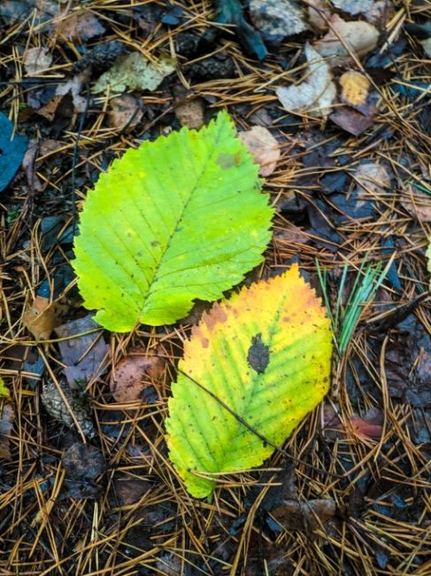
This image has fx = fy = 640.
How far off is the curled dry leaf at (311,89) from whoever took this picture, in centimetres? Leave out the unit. 35.1
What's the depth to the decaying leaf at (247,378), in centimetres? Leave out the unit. 30.0
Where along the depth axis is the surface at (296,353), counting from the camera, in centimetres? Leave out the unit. 30.1
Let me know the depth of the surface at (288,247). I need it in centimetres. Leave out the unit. 33.0
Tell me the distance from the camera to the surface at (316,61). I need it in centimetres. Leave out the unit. 35.6
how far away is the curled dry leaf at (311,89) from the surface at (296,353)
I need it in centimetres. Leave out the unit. 15.0
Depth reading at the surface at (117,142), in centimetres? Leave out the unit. 34.7
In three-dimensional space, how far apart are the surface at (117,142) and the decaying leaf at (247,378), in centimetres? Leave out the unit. 14.8
